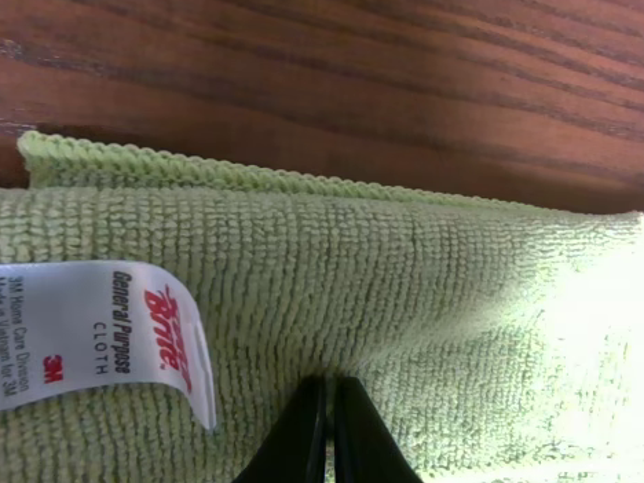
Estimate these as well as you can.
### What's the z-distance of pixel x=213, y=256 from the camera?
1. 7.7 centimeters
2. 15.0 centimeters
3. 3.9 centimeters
1. 7.7 centimeters

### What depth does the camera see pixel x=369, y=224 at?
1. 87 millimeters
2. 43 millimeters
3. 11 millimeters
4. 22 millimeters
1. 87 millimeters

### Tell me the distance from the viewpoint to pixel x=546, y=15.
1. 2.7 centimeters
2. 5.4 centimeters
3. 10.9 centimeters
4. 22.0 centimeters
3. 10.9 centimeters

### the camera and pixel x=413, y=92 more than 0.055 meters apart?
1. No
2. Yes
2. Yes

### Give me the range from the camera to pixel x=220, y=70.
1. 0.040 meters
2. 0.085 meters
2. 0.085 meters

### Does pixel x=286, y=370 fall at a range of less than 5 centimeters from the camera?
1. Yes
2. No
2. No

